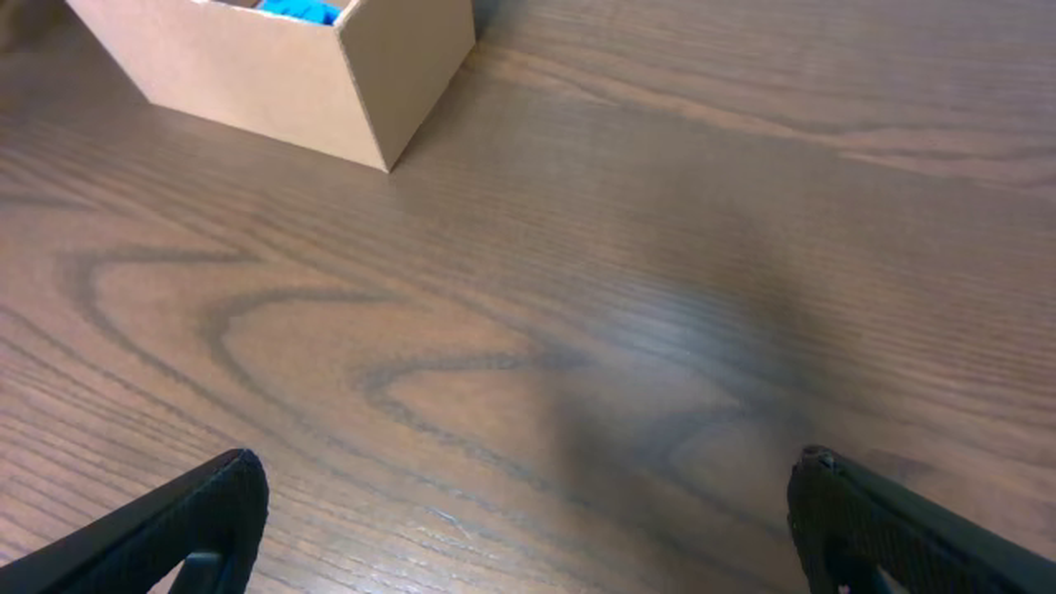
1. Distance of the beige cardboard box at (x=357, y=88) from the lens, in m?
0.276 meters
